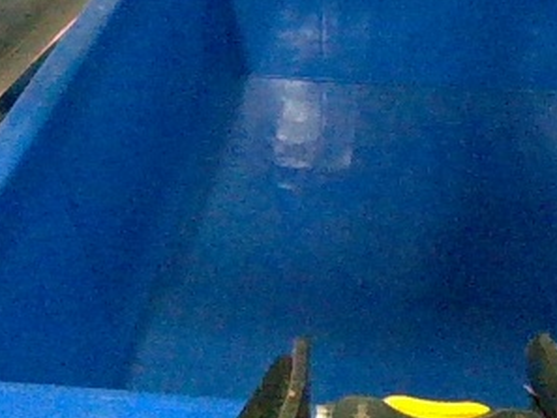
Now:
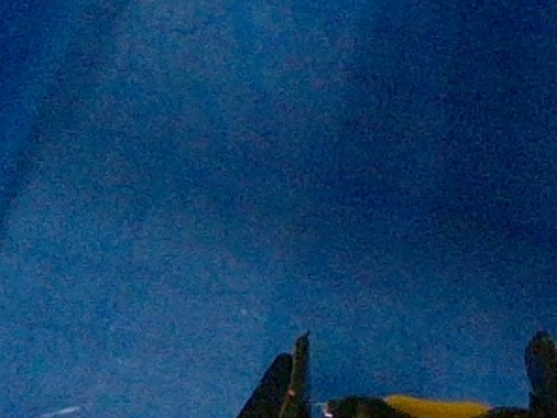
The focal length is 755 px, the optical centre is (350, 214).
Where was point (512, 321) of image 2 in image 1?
[514, 366]
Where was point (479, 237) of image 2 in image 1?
[478, 315]
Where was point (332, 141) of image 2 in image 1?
[359, 270]
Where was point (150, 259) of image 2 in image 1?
[240, 358]
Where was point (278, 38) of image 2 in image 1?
[310, 213]
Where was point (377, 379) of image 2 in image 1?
hidden
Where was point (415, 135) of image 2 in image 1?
[419, 258]
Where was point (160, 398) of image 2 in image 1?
out of view
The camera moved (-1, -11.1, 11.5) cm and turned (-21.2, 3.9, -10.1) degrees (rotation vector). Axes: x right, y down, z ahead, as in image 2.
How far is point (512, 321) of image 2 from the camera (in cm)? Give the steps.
Same point in image 1: (514, 366)
Lens distortion: small
Corrected for the turn = (514, 366) rotated by (21.2, -3.9, 10.1) degrees = (455, 106)
Disparity in y = 106 - 321 = -215 px
Pixels from centre = 106 - 214 = -108 px
Depth = (focal length * move down - pixels from centre * move ahead) / disparity = (755 * (-11.1) - (-108) * 11.5) / (-215) = (-8380.5 - (-1242)) / (-215) = -7138.5 / (-215) = 33.2 cm
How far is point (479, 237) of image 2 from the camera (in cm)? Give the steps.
Same point in image 1: (478, 315)
Lens distortion: small
Corrected for the turn = (478, 315) rotated by (21.2, -3.9, 10.1) degrees = (432, 50)
Disparity in y = 50 - 237 = -187 px
Pixels from centre = 50 - 214 = -164 px
Depth = (focal length * move down - pixels from centre * move ahead) / disparity = (755 * (-11.1) - (-164) * 11.5) / (-187) = (-8380.5 - (-1886)) / (-187) = -6494.5 / (-187) = 34.7 cm
